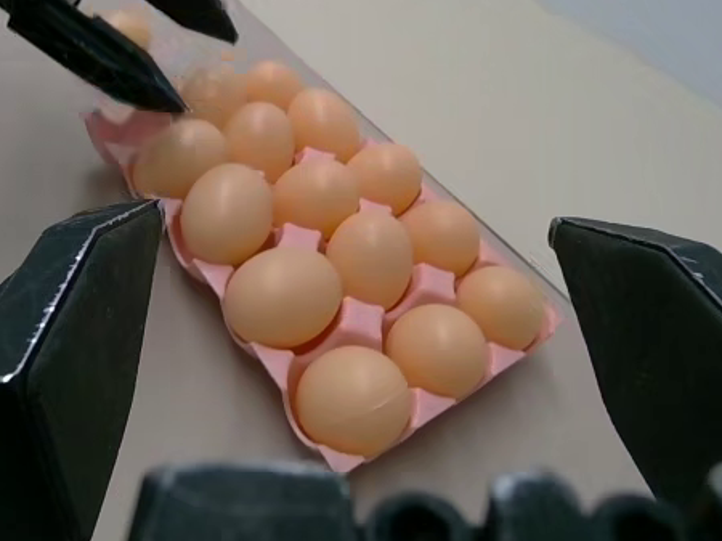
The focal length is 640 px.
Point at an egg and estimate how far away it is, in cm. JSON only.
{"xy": [353, 402], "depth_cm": 21.9}
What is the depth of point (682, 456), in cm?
7.0
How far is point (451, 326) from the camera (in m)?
0.250
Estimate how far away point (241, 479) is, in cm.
4.7
